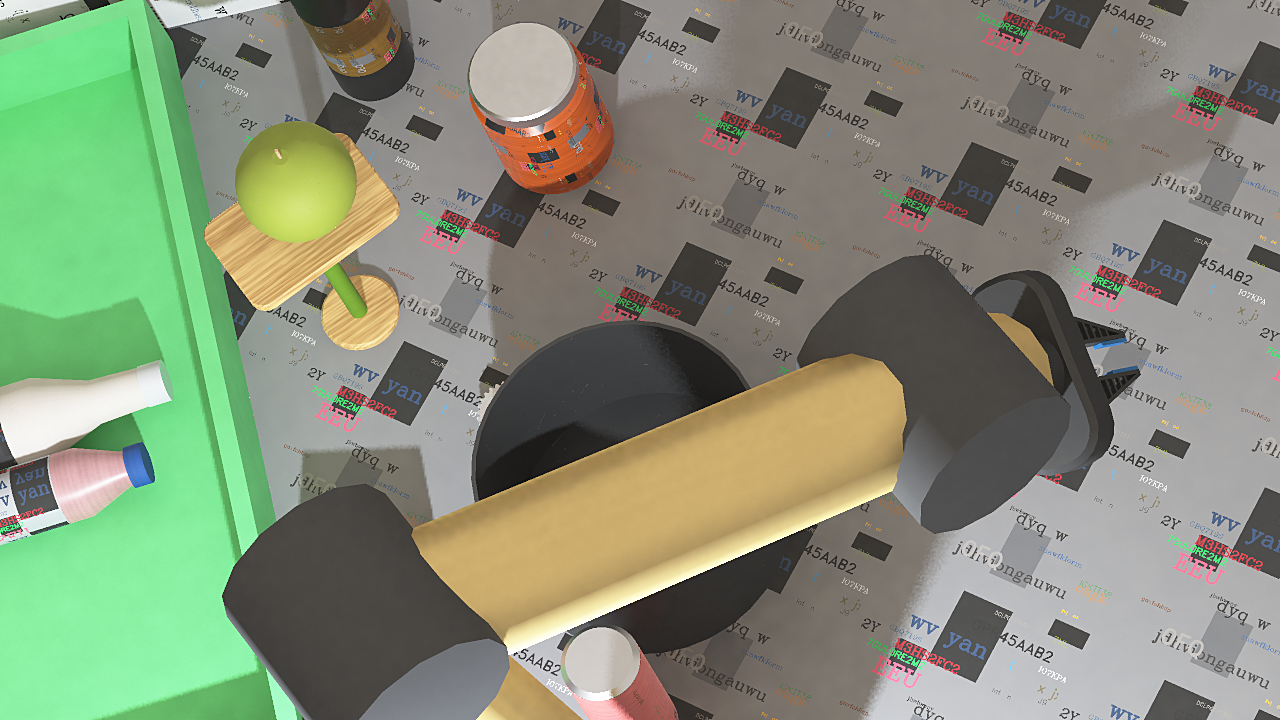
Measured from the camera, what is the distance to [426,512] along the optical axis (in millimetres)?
3080

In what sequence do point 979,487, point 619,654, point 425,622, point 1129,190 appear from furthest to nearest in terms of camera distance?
point 1129,190
point 619,654
point 979,487
point 425,622

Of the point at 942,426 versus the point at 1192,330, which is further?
the point at 1192,330

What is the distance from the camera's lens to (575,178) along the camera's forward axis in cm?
313.8

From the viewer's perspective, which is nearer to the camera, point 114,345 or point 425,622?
point 425,622

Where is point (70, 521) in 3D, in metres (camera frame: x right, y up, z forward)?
(-0.399, -0.113, 3.106)

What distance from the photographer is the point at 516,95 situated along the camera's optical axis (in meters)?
3.062

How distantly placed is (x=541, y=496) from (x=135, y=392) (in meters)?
0.841

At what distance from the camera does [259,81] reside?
3247mm

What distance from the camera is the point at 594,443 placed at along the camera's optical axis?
307.0 centimetres

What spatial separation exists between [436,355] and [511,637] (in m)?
0.829

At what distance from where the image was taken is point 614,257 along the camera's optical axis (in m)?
3.129

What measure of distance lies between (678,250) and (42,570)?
501 millimetres

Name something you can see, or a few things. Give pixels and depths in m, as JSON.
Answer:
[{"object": "can", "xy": [613, 677], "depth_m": 2.856}]

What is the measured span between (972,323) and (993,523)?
590 millimetres

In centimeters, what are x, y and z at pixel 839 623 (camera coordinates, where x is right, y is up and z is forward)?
(13.4, -17.7, 298.4)

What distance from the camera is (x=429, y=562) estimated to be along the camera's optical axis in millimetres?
2296

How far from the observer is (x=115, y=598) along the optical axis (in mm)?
3100
